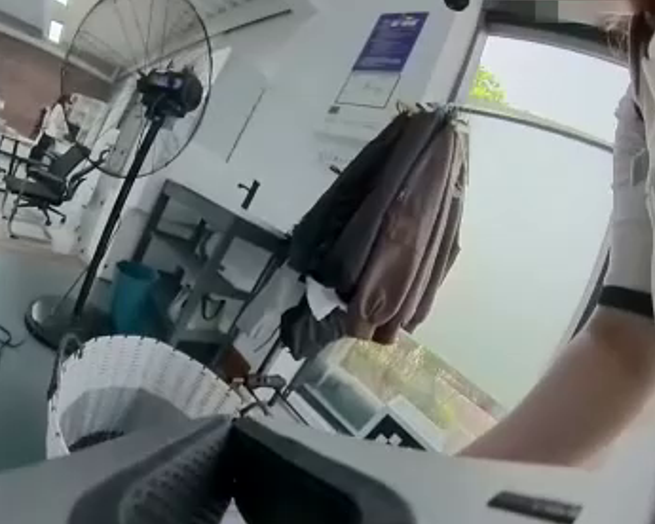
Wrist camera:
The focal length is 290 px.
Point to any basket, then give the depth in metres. column 126, row 380, 0.51 m
